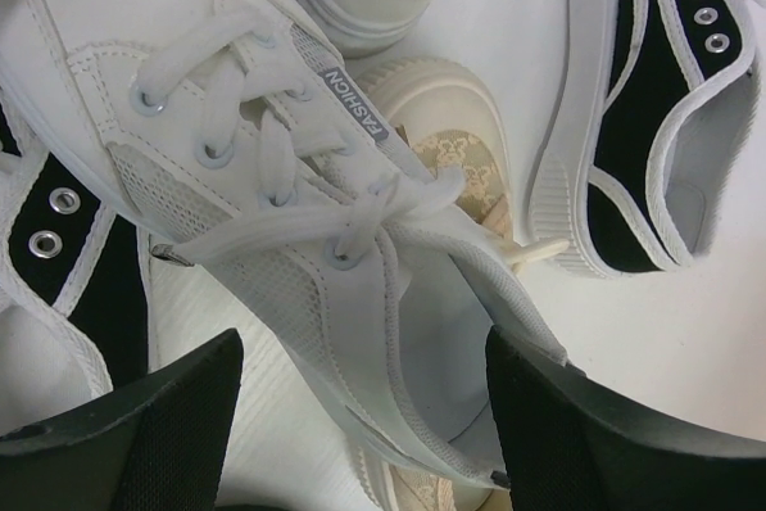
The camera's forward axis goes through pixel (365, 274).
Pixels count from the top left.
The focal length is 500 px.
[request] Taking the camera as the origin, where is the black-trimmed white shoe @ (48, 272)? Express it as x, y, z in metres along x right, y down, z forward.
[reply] (-0.098, 0.000, 0.154)
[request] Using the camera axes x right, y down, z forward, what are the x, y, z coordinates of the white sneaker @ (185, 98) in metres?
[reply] (-0.044, -0.043, 0.123)
